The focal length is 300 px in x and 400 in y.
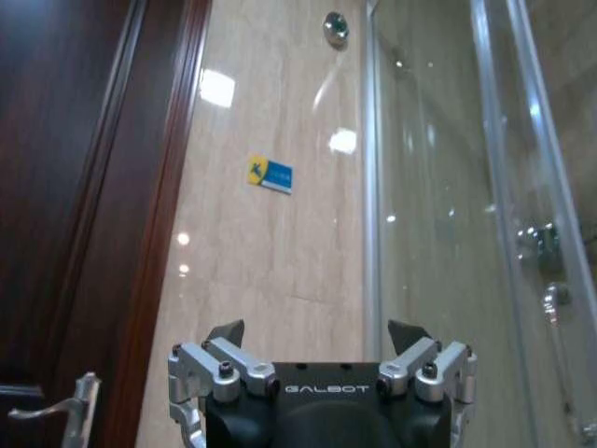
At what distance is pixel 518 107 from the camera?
20.90 inches

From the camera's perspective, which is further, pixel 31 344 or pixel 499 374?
pixel 31 344

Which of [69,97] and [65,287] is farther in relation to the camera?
[69,97]

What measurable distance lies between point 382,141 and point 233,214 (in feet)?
1.576

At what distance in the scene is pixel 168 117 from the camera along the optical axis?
0.734 meters

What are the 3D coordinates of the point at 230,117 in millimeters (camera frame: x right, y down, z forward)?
(-189, -222, 810)

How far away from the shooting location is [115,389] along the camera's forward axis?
0.560 metres

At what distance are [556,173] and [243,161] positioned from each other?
637 mm

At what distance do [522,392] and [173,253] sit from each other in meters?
0.669

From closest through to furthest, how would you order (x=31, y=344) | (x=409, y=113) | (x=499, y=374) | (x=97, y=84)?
(x=499, y=374) < (x=31, y=344) < (x=97, y=84) < (x=409, y=113)

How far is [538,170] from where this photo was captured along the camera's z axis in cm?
48.5

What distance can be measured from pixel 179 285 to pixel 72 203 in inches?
12.06

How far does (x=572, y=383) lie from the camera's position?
394 mm

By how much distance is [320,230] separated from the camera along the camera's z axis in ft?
2.686

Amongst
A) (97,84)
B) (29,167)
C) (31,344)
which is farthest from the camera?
(97,84)

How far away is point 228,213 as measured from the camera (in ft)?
2.430

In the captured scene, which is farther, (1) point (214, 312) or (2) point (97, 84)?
(2) point (97, 84)

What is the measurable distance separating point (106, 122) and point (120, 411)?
533mm

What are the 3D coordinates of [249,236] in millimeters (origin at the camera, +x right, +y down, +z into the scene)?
(-128, 15, 744)

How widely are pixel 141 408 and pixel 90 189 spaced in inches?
16.36

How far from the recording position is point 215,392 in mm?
121

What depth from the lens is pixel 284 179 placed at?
0.820 meters

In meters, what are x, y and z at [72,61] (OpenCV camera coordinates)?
(-0.598, -0.326, 0.785)
